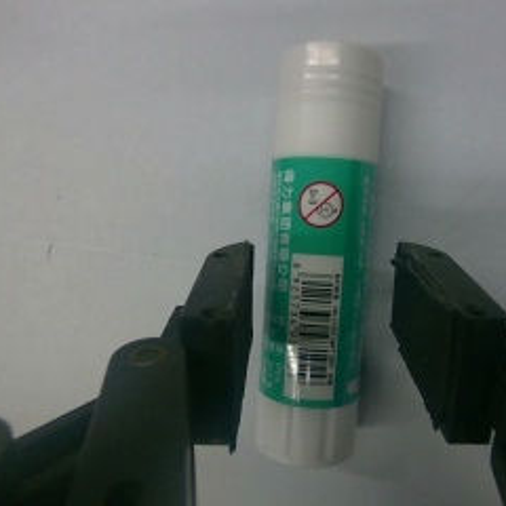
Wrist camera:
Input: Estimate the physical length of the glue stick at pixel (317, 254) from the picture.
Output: 9.7 centimeters.
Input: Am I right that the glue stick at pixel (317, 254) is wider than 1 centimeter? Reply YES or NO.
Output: YES.
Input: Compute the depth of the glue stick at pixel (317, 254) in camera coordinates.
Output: 10.4 centimeters.
